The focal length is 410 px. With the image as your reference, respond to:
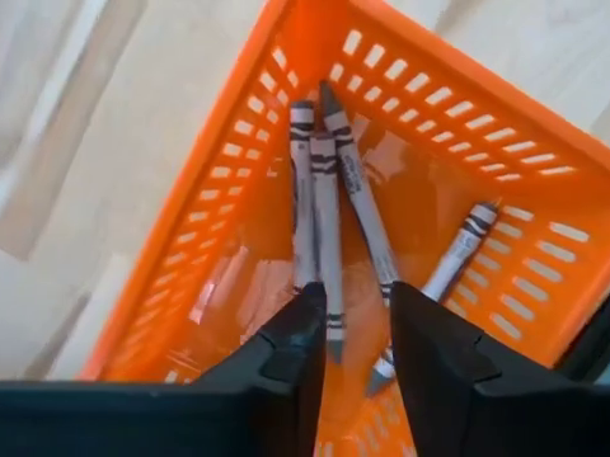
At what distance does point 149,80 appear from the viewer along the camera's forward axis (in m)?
0.15

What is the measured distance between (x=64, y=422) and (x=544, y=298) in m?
0.12

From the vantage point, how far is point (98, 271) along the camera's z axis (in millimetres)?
165

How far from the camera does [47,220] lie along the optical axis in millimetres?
161

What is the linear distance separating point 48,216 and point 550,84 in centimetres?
19.7

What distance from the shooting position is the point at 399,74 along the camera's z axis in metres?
0.11

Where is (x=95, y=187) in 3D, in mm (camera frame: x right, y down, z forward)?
(-79, -16, 158)

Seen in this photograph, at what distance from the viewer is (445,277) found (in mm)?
155

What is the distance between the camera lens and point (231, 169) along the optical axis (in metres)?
0.12

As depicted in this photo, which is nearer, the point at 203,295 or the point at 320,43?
the point at 320,43

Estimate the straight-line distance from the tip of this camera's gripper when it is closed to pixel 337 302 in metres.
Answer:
0.05

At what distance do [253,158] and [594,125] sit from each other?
0.13 m

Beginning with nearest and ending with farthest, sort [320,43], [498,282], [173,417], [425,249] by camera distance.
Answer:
[173,417] < [320,43] < [498,282] < [425,249]

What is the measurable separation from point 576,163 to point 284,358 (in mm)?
94

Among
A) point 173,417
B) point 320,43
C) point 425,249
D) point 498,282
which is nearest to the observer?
point 173,417

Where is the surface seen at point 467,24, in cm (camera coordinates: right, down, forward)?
(5.9, -7.4, 14.7)

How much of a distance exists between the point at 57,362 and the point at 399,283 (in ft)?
0.49

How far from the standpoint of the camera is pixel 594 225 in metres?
0.11

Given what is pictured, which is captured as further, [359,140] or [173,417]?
[359,140]

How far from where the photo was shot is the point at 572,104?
153 mm

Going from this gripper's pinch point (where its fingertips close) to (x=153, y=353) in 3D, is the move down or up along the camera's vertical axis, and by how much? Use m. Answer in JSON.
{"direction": "down", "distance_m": 0.026}

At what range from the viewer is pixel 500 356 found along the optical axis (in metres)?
0.07

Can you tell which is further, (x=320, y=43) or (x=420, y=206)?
(x=420, y=206)

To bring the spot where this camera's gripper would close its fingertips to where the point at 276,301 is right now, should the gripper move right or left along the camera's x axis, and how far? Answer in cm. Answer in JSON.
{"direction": "left", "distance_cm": 2.7}

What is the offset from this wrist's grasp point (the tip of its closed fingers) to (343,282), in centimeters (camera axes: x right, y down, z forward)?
(0.0, 0.1, 5.5)

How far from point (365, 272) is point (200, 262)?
0.06 metres

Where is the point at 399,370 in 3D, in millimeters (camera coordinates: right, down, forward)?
(21, 31, 90)
